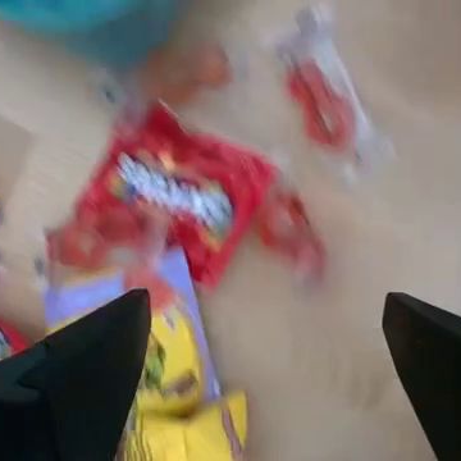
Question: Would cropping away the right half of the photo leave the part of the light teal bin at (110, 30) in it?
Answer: Yes

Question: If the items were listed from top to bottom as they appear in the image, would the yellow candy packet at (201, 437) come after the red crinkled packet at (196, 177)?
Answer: Yes

